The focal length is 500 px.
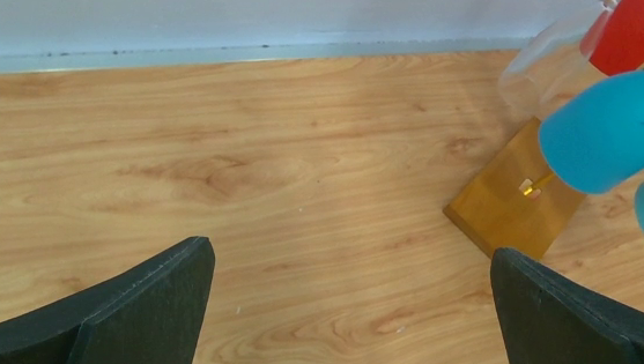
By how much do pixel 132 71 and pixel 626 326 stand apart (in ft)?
1.874

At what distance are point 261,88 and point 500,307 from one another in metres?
0.499

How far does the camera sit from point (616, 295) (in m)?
0.587

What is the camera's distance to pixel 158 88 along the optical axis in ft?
1.854

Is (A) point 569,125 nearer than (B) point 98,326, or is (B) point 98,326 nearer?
(B) point 98,326

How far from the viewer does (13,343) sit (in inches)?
2.88

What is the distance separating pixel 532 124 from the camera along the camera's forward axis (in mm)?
661

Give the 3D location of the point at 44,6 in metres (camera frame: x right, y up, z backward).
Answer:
(-0.275, 0.175, -0.513)

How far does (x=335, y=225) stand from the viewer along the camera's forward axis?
21.23 inches

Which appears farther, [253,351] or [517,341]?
[253,351]

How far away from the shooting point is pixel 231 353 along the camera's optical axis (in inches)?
17.94

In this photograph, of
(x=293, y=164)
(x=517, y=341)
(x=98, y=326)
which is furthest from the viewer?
(x=293, y=164)

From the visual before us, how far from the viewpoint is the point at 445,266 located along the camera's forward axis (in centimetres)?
54.8

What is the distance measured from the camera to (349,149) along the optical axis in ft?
1.933

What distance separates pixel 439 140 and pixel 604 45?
21.2cm

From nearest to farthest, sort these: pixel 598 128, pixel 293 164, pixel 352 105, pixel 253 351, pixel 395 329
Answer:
pixel 598 128 → pixel 253 351 → pixel 395 329 → pixel 293 164 → pixel 352 105

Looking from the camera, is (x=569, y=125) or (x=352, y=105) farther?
(x=352, y=105)

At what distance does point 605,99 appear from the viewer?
363 mm

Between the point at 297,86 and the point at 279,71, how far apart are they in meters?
0.030

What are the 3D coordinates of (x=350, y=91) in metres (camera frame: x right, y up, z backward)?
(0.037, 0.113, -0.630)

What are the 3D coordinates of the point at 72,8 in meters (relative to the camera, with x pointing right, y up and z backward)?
(-0.253, 0.176, -0.522)

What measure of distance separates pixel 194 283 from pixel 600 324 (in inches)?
3.89

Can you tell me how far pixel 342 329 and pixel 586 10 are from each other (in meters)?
0.412
